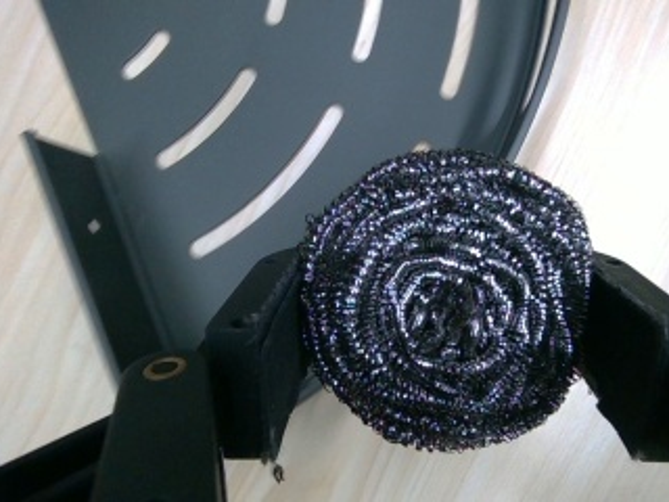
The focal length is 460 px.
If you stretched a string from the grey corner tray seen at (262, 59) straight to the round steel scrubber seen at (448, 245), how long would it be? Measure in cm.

15.3 centimetres.

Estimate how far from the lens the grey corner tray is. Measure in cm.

19.3 centimetres.

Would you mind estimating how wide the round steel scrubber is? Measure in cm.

5.3 centimetres.

